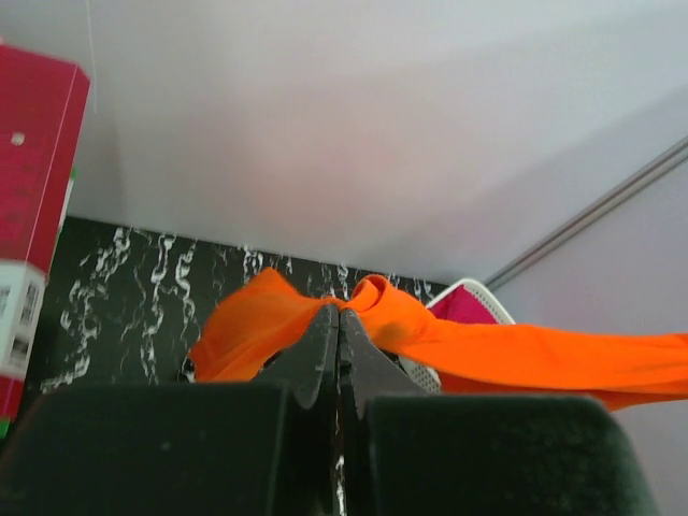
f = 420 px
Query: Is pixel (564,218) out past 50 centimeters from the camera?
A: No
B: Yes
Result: B
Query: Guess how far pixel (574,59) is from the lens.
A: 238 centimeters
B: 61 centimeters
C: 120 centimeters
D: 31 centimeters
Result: B
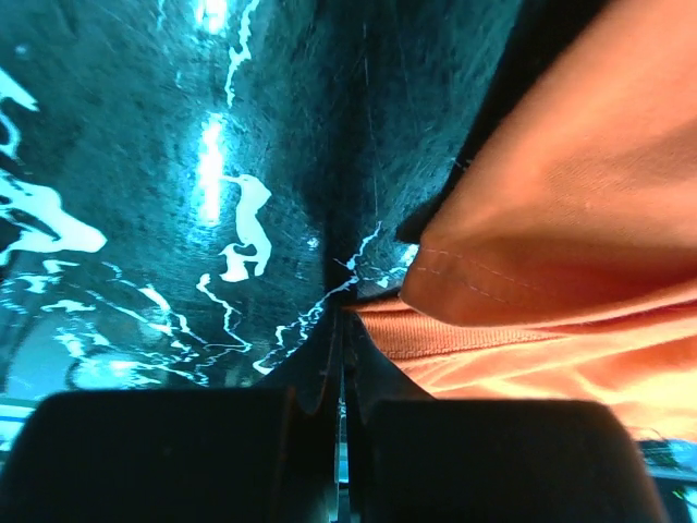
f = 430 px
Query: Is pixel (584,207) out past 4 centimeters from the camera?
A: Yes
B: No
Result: A
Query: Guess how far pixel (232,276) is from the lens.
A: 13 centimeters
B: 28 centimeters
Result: A
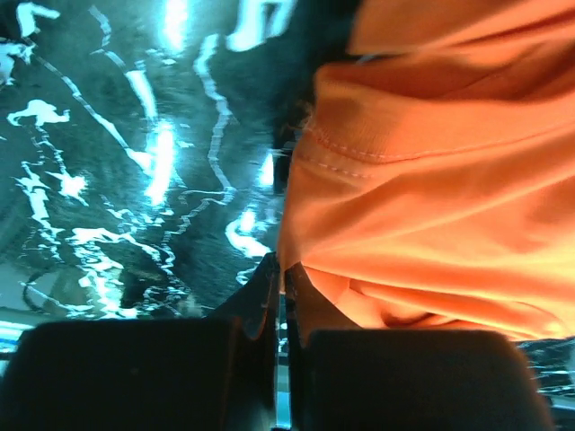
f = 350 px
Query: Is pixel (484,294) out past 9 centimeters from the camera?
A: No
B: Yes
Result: B
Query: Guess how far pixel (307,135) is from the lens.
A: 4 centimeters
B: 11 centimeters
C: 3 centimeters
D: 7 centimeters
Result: B
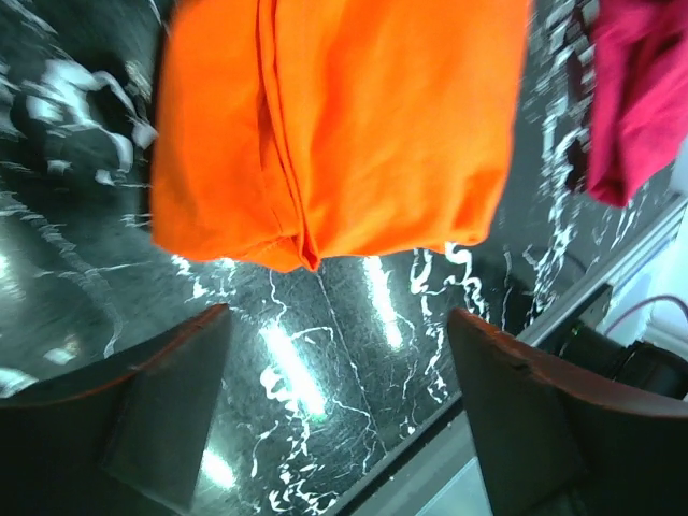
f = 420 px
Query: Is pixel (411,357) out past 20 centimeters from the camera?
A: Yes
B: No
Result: A
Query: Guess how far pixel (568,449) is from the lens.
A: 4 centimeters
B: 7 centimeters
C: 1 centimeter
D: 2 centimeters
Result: B
